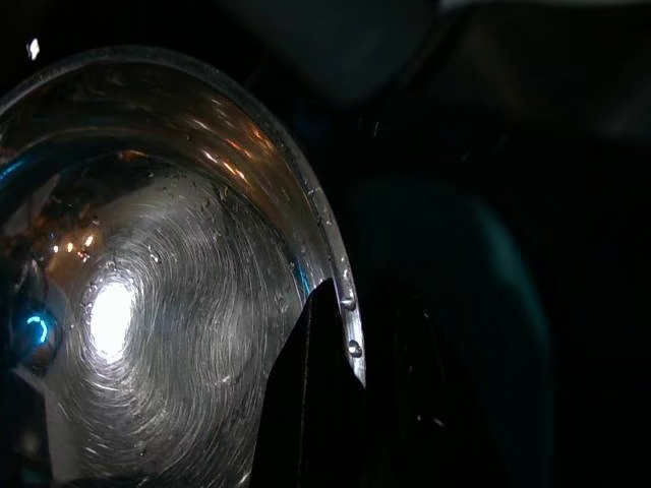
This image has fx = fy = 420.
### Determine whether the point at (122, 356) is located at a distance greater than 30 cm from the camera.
No

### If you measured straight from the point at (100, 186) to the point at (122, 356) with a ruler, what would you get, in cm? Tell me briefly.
6.2 cm or so.

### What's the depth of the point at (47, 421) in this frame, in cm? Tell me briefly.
Roughly 14.5 cm.

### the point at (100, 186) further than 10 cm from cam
Yes

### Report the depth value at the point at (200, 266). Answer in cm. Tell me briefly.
Looks like 13.9 cm.

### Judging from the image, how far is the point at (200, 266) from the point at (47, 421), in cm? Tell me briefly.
Around 7.8 cm.

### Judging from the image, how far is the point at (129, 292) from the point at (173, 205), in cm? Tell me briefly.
About 3.5 cm.

